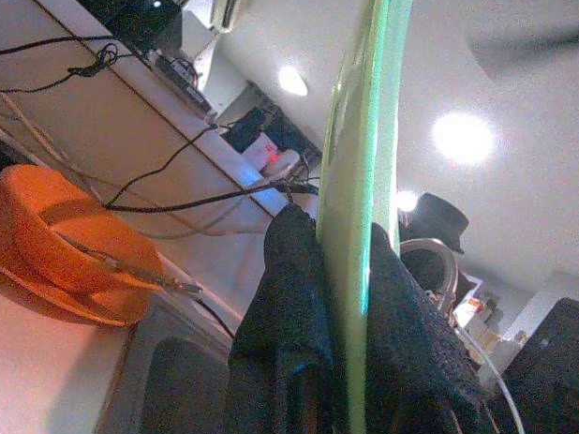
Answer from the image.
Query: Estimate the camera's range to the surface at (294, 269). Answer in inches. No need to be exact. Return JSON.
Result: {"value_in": 3}
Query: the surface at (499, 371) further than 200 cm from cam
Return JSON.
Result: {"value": false}
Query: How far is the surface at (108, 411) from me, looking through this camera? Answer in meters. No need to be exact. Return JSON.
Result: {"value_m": 0.28}
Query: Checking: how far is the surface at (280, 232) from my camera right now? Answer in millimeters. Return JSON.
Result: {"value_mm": 80}
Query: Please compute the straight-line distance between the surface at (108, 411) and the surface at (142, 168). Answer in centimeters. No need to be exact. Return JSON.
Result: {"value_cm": 34}
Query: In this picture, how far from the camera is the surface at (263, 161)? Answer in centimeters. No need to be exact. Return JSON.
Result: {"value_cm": 64}
